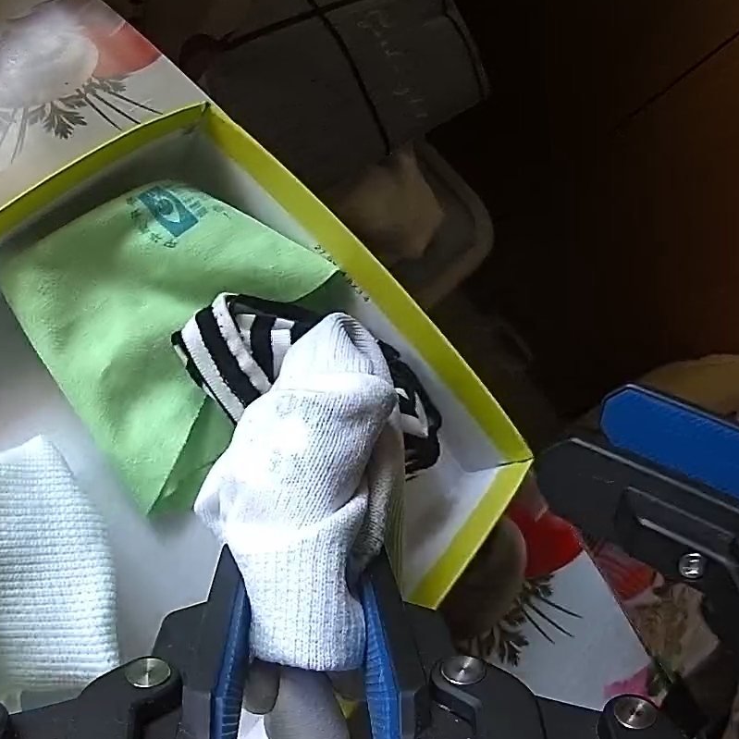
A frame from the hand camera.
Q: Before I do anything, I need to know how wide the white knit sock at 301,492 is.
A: 37 millimeters
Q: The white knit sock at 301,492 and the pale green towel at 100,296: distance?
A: 84 millimeters
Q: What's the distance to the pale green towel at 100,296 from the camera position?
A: 146 millimeters
